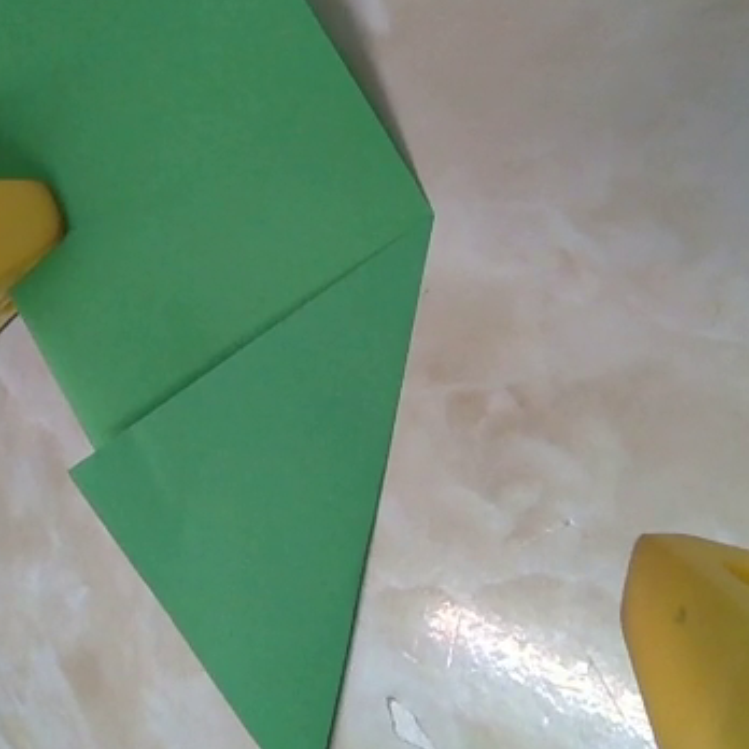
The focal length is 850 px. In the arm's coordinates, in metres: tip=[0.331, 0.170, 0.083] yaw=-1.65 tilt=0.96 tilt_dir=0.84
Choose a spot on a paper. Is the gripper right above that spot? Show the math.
Paper: at (235, 293)
Going straight down, the gripper lands at: (600, 489)
Offset right in the picture ≈ -0.073 m
Offset up in the picture ≈ 0.034 m
Picture right, in the arm's axes = (cos(yaw), sin(yaw)) = (cos(-1.65), sin(-1.65)) = (-0.079, -0.997)
Picture up, in the arm's axes = (-sin(yaw), cos(yaw)) = (0.997, -0.079)
Move = offset right * picture right + offset up * picture up = -0.073 * (-0.079, -0.997) + 0.034 * (0.997, -0.079) = (0.040, 0.070) m
Target = tip + move = (0.331, 0.170) + (0.040, 0.070) = (0.371, 0.240) m
Length of the move = sqrt(0.040^2 + 0.070^2) = 0.081 m
Lined up (within 0.02 m)? 0.081 >= 0.02, so no
